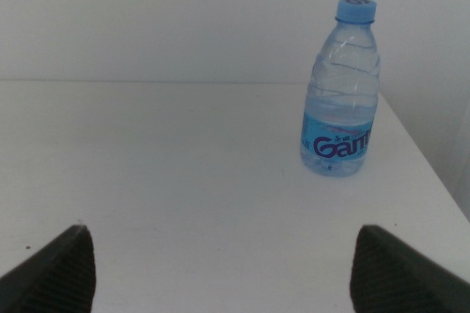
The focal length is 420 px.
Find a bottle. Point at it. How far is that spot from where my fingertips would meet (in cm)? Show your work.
Where the fingertips would meet: pixel (221, 260), depth ≈ 11.9 cm
Bottle: pixel (342, 97), depth ≈ 38.9 cm
Ahead = object depth - fingertip depth = 38.9 - 11.9 = 27.0 cm
Right of the fingertips ≈ 12.8 cm
Down from the fingertips ≈ -7.7 cm
Total distance = √(ahead² + right² + down²) = √(27.0² + 12.8² + (-7.7)²) = 30.9 cm
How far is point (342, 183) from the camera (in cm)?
42.2
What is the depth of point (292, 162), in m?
0.456
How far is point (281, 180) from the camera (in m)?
0.427
